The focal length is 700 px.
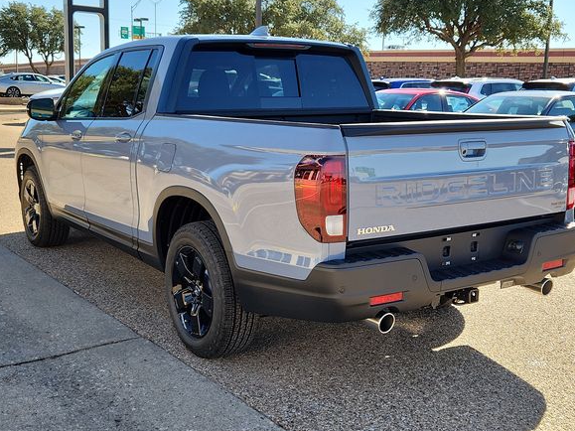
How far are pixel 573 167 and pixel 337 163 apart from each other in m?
1.79

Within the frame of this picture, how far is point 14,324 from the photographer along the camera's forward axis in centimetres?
475

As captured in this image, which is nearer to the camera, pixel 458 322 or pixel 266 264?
pixel 266 264

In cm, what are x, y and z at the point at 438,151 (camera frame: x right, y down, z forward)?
(77, -33, 359)

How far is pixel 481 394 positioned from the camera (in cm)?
376

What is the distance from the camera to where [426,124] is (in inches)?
139

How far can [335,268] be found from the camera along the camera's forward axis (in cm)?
331

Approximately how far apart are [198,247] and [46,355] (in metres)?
1.15

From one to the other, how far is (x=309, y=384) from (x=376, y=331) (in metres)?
0.97

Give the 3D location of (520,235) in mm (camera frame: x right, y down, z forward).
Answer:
(1329, 116, 3998)

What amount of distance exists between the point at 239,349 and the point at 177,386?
465 millimetres

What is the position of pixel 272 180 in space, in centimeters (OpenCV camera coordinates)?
(-7, -18, 350)

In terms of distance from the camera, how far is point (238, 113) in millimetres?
4950

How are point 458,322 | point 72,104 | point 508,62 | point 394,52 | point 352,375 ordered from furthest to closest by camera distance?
point 394,52, point 508,62, point 72,104, point 458,322, point 352,375

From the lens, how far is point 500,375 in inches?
158

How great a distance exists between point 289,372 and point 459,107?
35.8ft

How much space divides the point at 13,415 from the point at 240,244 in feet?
4.60

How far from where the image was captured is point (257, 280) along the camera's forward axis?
3.66m

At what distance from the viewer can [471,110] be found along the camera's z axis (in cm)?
1124

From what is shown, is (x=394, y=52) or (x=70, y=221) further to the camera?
(x=394, y=52)

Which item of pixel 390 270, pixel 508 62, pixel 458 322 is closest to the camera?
pixel 390 270

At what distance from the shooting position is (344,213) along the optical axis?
3345mm
